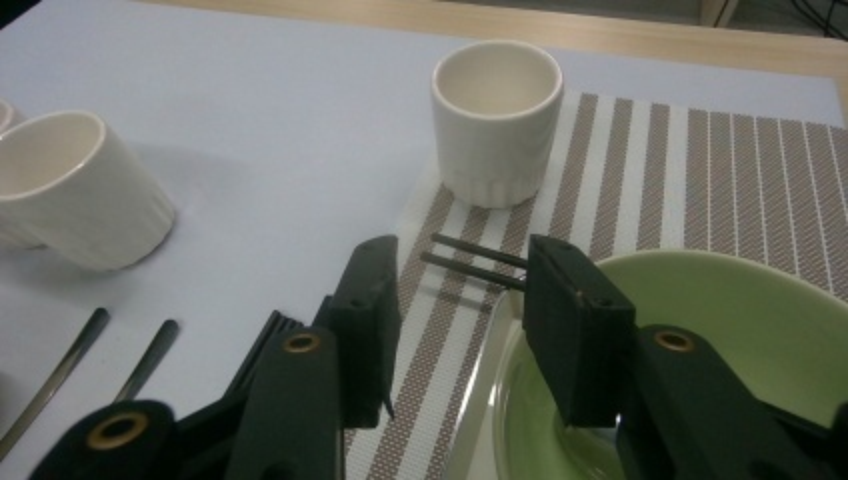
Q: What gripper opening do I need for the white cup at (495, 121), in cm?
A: Around 5.7 cm.
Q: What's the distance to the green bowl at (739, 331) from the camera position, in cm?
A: Around 15.3 cm.
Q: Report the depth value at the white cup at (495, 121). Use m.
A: Around 0.192 m.
